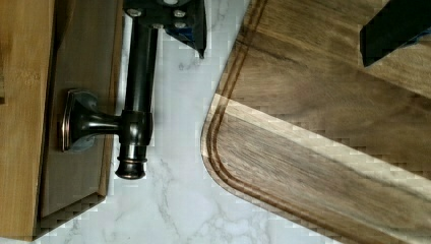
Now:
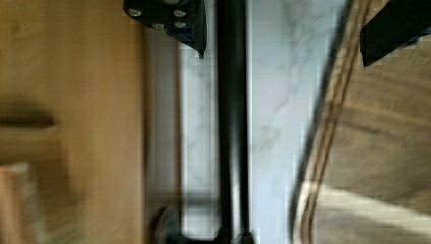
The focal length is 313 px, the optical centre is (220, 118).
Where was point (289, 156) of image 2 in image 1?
[210, 74]
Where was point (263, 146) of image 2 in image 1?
[191, 65]
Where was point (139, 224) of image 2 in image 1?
[46, 72]
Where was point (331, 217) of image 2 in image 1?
[235, 124]
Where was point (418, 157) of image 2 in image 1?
[313, 81]
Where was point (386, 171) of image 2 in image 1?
[285, 90]
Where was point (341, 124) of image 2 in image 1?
[252, 47]
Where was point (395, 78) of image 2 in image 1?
[301, 13]
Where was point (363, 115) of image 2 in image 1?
[271, 42]
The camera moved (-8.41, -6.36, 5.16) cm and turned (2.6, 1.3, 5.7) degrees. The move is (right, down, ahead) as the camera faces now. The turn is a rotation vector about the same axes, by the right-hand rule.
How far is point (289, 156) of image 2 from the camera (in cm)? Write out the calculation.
Match in image 1: (210, 74)
Lens distortion: small
Without the rotation = (210, 74) rotated by (-2.6, -1.3, -5.7) degrees = (199, 90)
Parallax in x = 199 - 289 = -90 px
Pixels from centre = 199 - 220 = -21 px
Depth = (focal length * move right - pixels from centre * move ahead) / parallax = (313 * (-8.41) - (-21) * 5.16) / (-90) = (-2632.33 - (-108.36)) / (-90) = -2523.97 / (-90) = 28.0 cm
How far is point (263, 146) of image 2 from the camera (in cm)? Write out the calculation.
Match in image 1: (191, 65)
Lens distortion: small
Without the rotation = (191, 65) rotated by (-2.6, -1.3, -5.7) degrees = (180, 83)
Parallax in x = 180 - 263 = -83 px
Pixels from centre = 180 - 220 = -40 px
Depth = (focal length * move right - pixels from centre * move ahead) / parallax = (313 * (-8.41) - (-40) * 5.16) / (-83) = (-2632.33 - (-206.4)) / (-83) = -2425.93 / (-83) = 29.2 cm
